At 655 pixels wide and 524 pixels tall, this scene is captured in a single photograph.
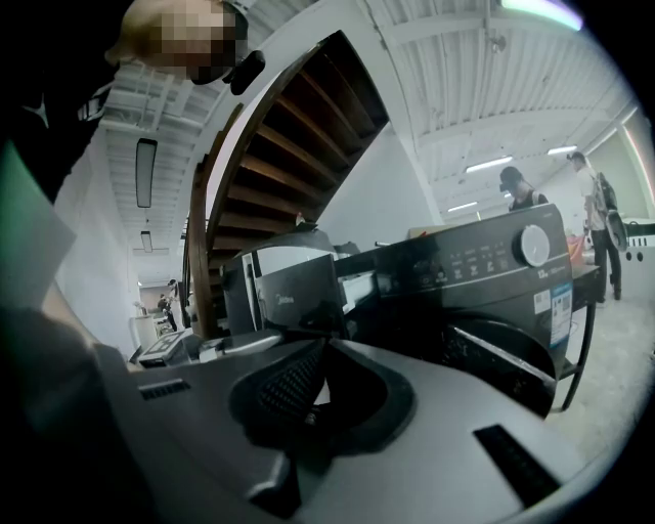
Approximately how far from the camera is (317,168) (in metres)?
1.49

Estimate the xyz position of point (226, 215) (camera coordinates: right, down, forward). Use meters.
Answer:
(-0.940, -0.448, 1.226)

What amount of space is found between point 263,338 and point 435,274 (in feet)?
0.91

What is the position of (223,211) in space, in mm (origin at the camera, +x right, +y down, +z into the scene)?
(-960, -481, 1200)

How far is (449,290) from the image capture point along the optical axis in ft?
0.71

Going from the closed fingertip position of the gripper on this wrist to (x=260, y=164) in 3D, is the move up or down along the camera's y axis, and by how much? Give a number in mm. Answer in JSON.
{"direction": "up", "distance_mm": 907}

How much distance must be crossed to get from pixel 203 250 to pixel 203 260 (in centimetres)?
10.0

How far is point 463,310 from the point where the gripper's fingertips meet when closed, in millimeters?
251

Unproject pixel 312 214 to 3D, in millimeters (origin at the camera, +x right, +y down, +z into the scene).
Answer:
(-224, -670, 2004)

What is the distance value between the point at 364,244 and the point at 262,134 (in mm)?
1477

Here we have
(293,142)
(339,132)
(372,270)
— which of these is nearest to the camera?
(372,270)

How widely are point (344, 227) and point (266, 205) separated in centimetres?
95.0

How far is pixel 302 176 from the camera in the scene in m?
1.55

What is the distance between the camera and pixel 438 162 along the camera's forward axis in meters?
2.48

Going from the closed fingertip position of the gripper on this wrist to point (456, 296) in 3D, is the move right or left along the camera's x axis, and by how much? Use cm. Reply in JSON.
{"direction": "right", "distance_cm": 21.8}

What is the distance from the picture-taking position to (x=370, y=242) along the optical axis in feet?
5.76

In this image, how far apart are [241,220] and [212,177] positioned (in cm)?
56.1

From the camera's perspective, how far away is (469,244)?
0.643 ft

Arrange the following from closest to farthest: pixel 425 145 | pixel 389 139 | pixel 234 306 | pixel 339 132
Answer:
pixel 234 306
pixel 339 132
pixel 389 139
pixel 425 145

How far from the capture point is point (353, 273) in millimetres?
315

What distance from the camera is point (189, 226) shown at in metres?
1.19

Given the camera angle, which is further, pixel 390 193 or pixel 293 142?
pixel 390 193

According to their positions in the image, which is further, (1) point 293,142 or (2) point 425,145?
(2) point 425,145

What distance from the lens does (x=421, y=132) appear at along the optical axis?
181.4cm

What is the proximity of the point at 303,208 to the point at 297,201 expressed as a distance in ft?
0.43

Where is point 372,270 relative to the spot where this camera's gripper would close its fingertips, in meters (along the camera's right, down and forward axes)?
(0.090, -0.040, 0.187)

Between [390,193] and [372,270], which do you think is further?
[390,193]
